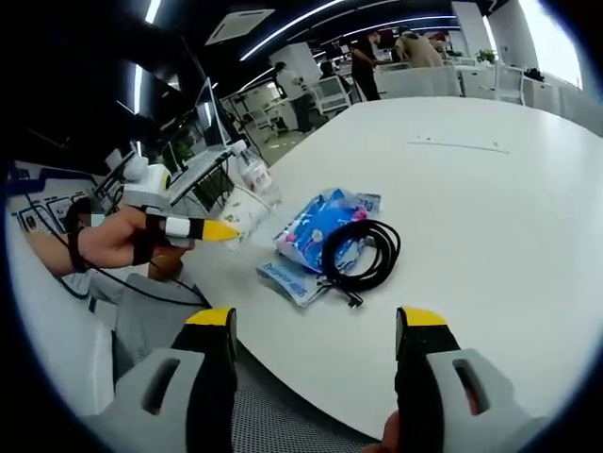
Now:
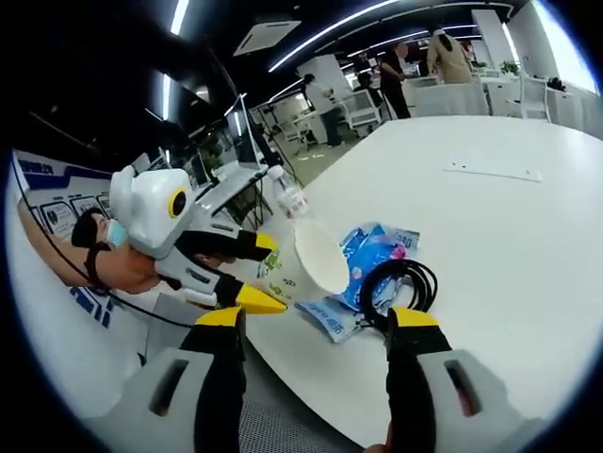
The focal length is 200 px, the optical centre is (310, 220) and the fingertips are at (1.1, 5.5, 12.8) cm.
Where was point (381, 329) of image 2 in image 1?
[344, 290]
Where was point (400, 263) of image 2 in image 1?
[362, 225]
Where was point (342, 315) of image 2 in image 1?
[305, 279]
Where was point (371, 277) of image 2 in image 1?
[332, 240]
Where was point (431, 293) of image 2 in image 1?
[394, 252]
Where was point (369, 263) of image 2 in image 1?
[330, 226]
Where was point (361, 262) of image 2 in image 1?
[321, 225]
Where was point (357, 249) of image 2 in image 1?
[317, 213]
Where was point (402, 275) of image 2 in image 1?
[364, 236]
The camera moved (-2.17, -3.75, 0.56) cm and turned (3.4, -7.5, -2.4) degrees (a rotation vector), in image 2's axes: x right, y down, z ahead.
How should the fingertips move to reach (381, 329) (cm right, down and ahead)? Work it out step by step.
In image 1: (344, 290)
Lens distortion: too large to triangulate
Depth ≈ 21.5 cm
Right of the camera ≈ 8.9 cm
Down from the camera ≈ 13.8 cm
From the fingertips = (right, down, depth) − fingertips = (8.9, 13.8, 21.5) − (1.1, 5.5, 12.8) = (7.8, 8.3, 8.7) cm
Between the fingers? no
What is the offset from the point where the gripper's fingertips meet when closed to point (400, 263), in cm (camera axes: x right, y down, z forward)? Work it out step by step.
In image 1: (362, 225)
Lens distortion: too large to triangulate
Depth ≈ 27.2 cm
Right of the camera ≈ 13.5 cm
Down from the camera ≈ 6.4 cm
From the fingertips = (right, down, depth) − fingertips = (13.5, 6.4, 27.2) − (1.1, 5.5, 12.8) = (12.4, 0.9, 14.4) cm
Between the fingers? no
